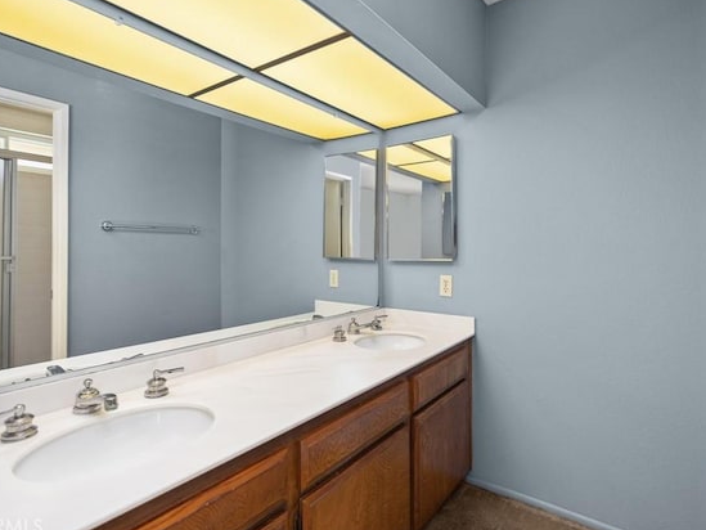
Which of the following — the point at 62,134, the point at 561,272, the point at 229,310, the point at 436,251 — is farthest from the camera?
the point at 436,251

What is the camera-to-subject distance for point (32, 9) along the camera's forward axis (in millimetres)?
1031

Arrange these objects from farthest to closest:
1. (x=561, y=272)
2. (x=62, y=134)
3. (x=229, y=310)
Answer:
(x=561, y=272) → (x=229, y=310) → (x=62, y=134)

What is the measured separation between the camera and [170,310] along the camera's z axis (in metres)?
1.29

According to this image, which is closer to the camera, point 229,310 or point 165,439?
point 165,439

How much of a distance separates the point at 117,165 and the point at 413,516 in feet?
5.55

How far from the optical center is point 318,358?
1.54 meters

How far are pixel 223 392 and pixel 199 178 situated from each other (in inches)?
29.5

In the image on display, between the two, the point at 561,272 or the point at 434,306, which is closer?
the point at 561,272

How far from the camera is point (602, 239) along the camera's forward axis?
63.0 inches

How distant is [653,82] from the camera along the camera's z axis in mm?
1467

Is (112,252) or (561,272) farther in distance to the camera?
(561,272)

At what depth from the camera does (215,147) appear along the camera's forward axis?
141 cm

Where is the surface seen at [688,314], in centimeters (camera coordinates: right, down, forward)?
(137, 20, 141)

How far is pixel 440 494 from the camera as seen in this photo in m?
1.69

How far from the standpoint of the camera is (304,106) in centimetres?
178

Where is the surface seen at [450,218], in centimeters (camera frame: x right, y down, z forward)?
(55, -26, 201)

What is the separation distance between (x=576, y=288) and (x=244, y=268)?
4.95 ft

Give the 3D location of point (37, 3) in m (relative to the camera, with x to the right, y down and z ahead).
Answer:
(-0.85, -0.71, 1.02)

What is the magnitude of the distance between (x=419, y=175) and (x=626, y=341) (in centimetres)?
133

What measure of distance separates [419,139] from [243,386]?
5.38 feet

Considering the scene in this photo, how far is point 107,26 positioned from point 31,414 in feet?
3.64

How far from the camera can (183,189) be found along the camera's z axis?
1292mm
